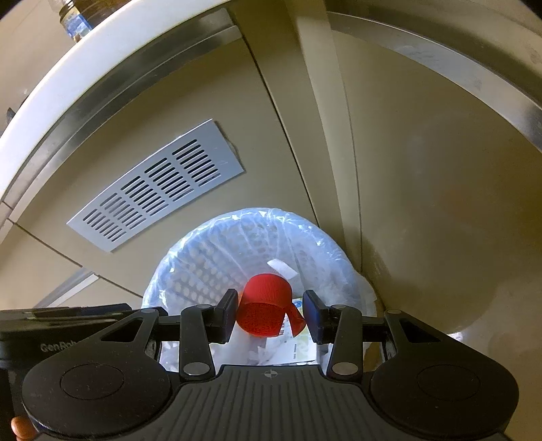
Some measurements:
So how far away from us is pixel [197, 100] in this picture? ~202 millimetres
How much distance separates the camera from pixel [115, 189]? ~242 millimetres
Say which is more distant from the camera: pixel [265, 96] or pixel [147, 208]. pixel [147, 208]
Now find how far pixel [197, 100] is from pixel [115, 189]. ~135 millimetres
Pixel [402, 274] is how far from the camera? ~227 millimetres
What is the depth value of pixel [445, 164]? ~95 millimetres
Camera distance of pixel [382, 283]? ~321 millimetres
